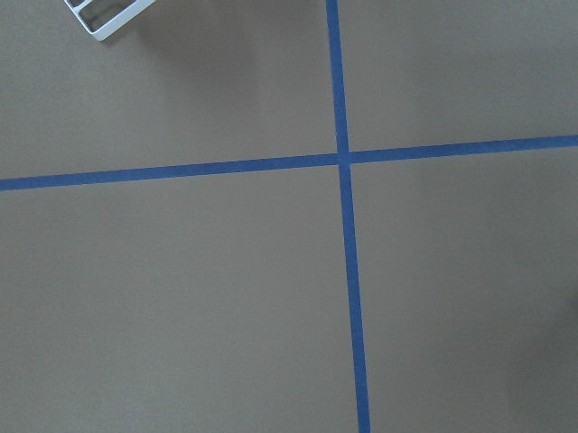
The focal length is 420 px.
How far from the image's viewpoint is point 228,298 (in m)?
0.36

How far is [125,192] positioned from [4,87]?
144mm

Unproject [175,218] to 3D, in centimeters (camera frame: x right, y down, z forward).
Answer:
(-9.8, 0.0, 36.3)

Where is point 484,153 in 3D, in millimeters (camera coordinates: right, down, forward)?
(165, -55, 356)

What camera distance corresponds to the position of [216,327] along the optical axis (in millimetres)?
362

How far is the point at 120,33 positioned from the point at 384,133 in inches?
9.65

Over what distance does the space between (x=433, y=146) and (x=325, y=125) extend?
0.09 meters

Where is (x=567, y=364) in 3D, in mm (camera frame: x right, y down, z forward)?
(235, 123, 352)

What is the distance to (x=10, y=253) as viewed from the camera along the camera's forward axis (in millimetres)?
367

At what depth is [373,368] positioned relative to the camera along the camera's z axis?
357 millimetres

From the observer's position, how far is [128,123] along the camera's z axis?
36.5cm

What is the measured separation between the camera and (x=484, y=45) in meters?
0.36

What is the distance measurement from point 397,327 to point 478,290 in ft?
0.24

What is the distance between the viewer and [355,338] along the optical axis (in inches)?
14.09

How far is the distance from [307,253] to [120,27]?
0.26 m

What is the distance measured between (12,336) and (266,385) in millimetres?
228

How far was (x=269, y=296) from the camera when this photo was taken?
1.182ft

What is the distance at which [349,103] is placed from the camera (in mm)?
360
